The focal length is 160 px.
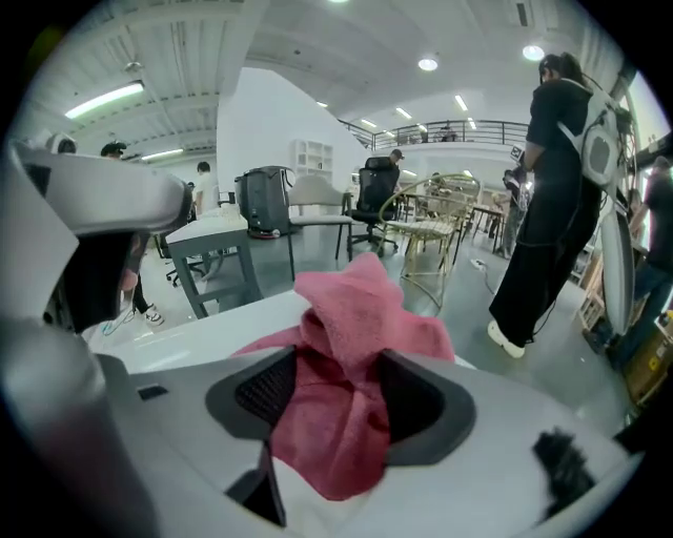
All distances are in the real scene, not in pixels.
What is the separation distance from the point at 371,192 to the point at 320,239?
0.931 meters

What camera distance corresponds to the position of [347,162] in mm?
3728

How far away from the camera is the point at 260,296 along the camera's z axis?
87.7 centimetres

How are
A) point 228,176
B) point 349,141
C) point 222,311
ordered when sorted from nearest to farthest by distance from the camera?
point 222,311 < point 228,176 < point 349,141

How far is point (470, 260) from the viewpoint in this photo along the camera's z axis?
1718 millimetres

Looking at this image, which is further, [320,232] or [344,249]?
[320,232]

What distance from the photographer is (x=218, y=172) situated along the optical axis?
5.866ft

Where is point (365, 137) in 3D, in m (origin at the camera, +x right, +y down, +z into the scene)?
(1.038, -5.403, 5.241)

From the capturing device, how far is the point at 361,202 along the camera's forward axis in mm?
1883

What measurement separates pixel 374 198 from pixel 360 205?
0.211 meters

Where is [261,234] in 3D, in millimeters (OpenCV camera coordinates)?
(-1143, -521, 2140)

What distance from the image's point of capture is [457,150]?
3.439m

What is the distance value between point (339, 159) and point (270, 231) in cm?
282.0

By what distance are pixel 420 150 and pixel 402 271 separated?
5446mm

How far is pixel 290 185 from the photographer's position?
2.151 m

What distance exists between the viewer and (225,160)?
5.904ft

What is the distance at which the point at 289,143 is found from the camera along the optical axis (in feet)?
8.617

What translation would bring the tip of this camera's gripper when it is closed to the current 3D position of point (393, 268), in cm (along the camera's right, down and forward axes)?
(50.0, -7.2, 129.1)

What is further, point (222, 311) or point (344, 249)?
point (344, 249)

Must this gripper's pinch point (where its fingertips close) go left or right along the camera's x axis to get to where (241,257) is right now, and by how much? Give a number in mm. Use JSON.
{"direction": "left", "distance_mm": 503}

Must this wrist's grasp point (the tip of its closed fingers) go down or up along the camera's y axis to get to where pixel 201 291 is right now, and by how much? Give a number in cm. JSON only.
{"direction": "down", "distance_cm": 6.1}

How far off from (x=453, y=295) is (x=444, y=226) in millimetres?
555

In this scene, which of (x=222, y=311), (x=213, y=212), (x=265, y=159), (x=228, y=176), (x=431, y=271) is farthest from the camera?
(x=265, y=159)

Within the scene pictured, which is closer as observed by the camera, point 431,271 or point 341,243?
point 431,271

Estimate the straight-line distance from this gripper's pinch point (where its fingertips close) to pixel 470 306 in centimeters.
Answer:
125.5

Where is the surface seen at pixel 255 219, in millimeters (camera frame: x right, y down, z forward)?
(-1278, -778, 2161)

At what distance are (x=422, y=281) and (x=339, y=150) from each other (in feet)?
12.720
